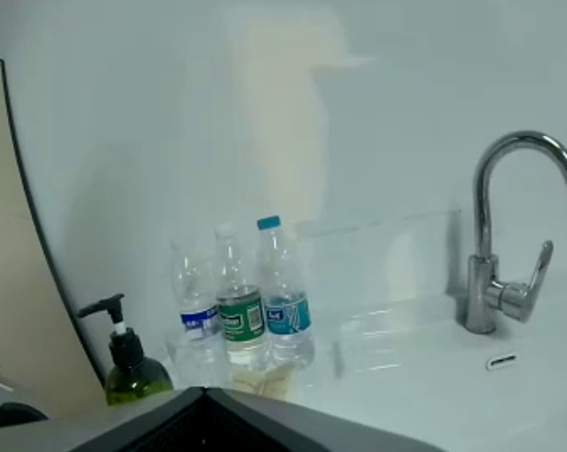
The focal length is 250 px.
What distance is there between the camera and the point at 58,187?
1.543 feet

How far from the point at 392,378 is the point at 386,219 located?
0.776 feet

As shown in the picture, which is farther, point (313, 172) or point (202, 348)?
point (313, 172)

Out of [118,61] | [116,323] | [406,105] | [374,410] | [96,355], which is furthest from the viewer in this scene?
[96,355]

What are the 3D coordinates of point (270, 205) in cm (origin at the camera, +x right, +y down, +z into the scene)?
(-2.2, -3.4, 43.1)

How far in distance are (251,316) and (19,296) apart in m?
0.562

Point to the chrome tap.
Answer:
[482,289]

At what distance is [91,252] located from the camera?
0.469 metres

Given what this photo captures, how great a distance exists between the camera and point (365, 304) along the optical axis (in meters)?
0.426

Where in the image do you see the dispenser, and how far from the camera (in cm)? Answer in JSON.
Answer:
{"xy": [128, 363], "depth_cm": 16.1}

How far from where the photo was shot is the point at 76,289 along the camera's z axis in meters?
0.480

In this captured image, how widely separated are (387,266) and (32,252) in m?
0.792

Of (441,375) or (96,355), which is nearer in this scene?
(441,375)

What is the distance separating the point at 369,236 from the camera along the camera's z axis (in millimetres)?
421

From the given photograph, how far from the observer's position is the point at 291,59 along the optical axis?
41.7 cm

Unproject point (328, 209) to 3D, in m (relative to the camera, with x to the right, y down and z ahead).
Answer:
(0.073, -0.027, 0.425)

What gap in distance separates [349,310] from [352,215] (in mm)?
157

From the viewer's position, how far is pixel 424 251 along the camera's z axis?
0.415 metres

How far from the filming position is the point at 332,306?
43.0cm
